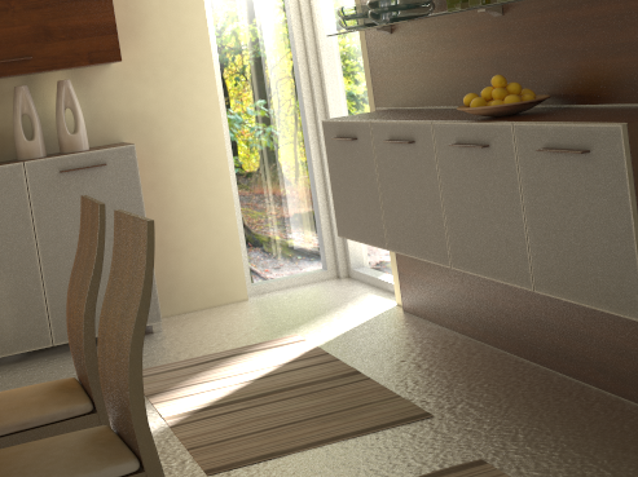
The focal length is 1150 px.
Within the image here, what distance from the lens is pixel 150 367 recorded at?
5473mm

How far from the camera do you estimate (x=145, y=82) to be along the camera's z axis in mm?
6376

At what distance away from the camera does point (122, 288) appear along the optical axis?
2.86 metres

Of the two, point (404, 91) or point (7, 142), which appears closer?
point (404, 91)

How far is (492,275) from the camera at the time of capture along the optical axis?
4.08 m

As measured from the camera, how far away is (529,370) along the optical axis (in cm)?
457

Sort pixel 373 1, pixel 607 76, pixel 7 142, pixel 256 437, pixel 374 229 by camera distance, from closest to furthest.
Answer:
pixel 607 76 < pixel 256 437 < pixel 373 1 < pixel 374 229 < pixel 7 142

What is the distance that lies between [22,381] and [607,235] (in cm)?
325

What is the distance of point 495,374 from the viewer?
4589 mm

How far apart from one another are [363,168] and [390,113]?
0.33 metres

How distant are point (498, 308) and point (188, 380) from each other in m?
1.41

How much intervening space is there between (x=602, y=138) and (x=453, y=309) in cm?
212

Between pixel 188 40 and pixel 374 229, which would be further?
pixel 188 40

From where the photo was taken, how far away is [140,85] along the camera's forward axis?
6.37 m

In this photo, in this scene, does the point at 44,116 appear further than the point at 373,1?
Yes

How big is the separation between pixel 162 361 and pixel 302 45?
2193 millimetres

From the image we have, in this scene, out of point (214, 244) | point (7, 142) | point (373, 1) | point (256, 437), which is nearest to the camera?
point (256, 437)

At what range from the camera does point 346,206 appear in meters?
5.35

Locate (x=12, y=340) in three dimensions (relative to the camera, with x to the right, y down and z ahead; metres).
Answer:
(-1.56, 0.52, 5.94)

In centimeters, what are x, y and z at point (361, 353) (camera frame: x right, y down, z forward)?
(19, 51, 519)

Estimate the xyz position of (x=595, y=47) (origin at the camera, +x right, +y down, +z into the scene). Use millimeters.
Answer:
(927, -640, 3787)

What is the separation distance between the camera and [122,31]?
6.30 metres

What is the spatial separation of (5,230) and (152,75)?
1202 millimetres
